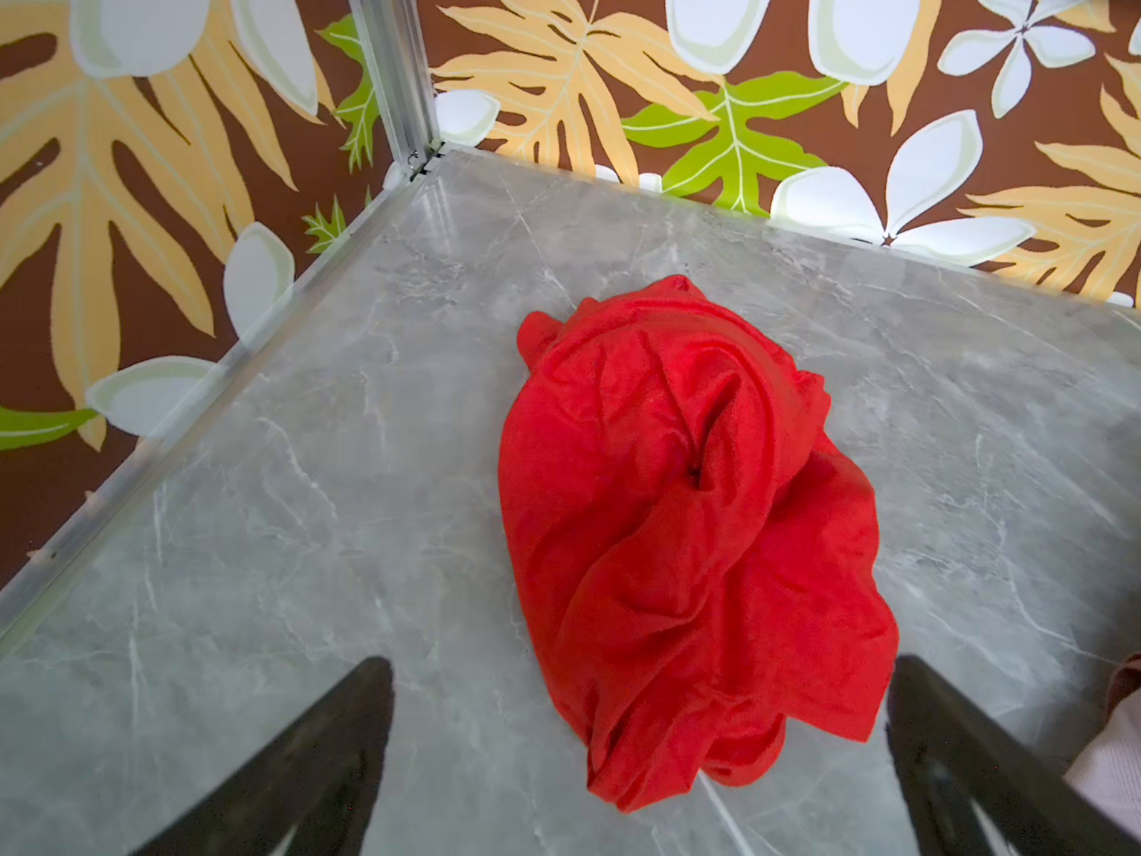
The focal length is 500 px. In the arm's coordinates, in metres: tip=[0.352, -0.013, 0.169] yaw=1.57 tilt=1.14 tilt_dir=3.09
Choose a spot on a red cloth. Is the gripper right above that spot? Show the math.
Red cloth: pixel (689, 510)
Where the gripper would land: (600, 763)
Offset right in the image ≈ 0.030 m
Offset up in the image ≈ 0.076 m
Image right, in the arm's axes = (cos(yaw), sin(yaw)) = (cos(1.57), sin(1.57)) = (0.001, 1.000)
Image up, in the arm's axes = (-sin(yaw), cos(yaw)) = (-1.000, 0.001)
Move = offset right × image right + offset up × image up = 0.030 × (0.001, 1.000) + 0.076 × (-1.000, 0.001) = (-0.076, 0.030) m
New position = tip + move = (0.352, -0.013) + (-0.076, 0.030) = (0.276, 0.017) m
Length of the move = √((-0.076)² + 0.030²) = 0.082 m
Lined up (within 0.02 m)? 0.082 ≥ 0.02, so no
